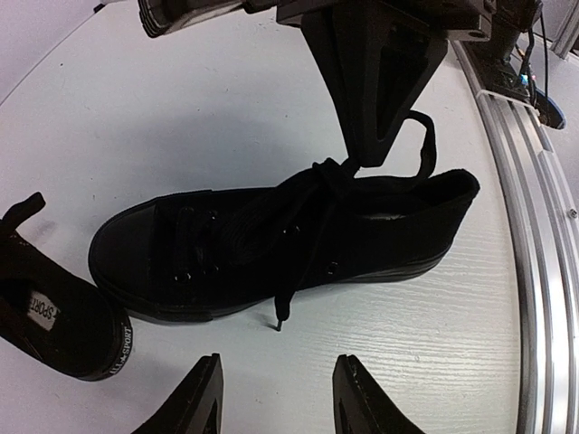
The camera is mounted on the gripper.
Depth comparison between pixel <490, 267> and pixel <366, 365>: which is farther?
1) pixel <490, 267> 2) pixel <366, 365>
1
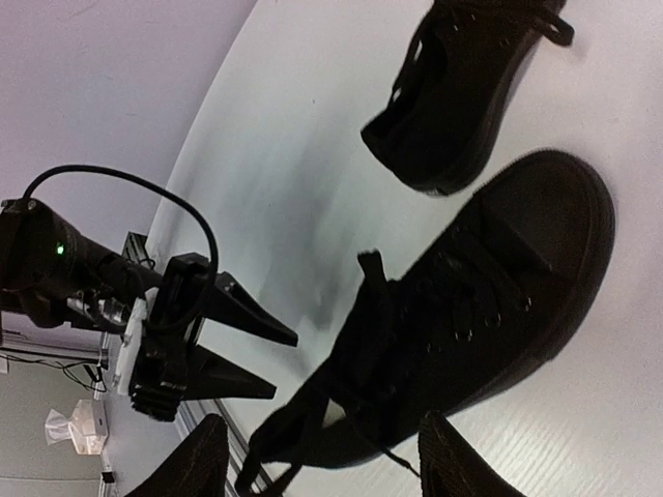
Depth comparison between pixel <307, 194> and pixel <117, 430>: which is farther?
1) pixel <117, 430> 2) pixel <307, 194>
1
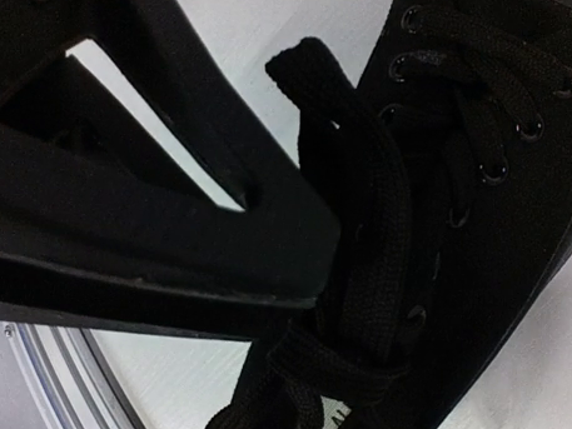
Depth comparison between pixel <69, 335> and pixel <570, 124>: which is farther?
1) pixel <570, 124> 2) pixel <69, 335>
2
